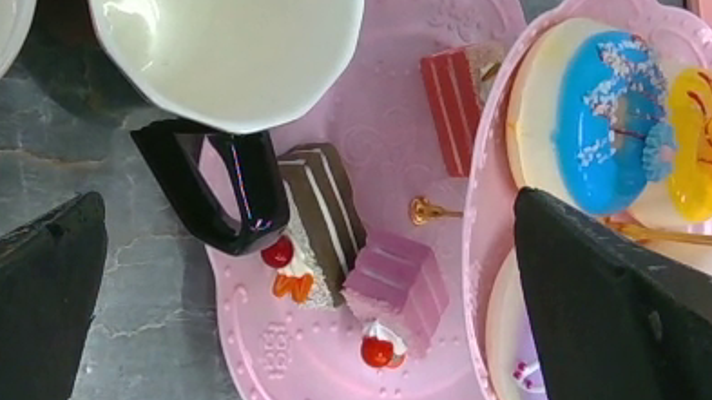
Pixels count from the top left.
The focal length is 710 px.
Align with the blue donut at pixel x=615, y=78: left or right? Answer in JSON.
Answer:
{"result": "right"}
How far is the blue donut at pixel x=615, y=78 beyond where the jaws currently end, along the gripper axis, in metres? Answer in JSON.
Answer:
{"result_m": 0.072}
